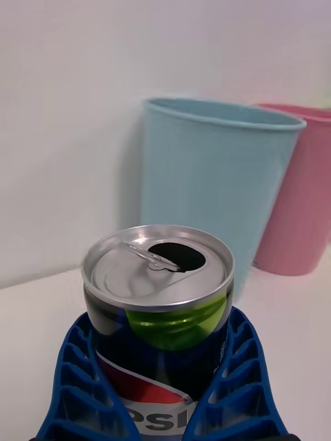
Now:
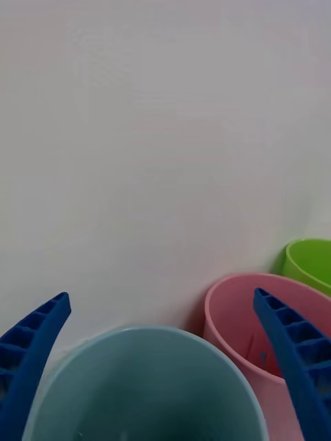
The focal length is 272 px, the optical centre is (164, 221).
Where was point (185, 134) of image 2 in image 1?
out of view
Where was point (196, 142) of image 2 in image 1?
out of view
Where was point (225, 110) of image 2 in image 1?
out of view
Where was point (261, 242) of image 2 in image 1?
[306, 88]
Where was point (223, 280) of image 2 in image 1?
[272, 103]
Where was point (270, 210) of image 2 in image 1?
[319, 55]
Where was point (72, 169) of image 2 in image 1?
out of view
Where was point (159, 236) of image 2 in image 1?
[231, 28]
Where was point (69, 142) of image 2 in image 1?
out of view
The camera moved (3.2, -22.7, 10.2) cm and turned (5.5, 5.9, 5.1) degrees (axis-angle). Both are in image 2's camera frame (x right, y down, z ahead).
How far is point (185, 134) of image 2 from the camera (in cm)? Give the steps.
Same point in image 1: out of view, so can't triangulate
Estimated depth: about 23.9 cm
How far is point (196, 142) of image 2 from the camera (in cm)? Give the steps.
Same point in image 1: out of view, so can't triangulate
Estimated depth: about 25.1 cm
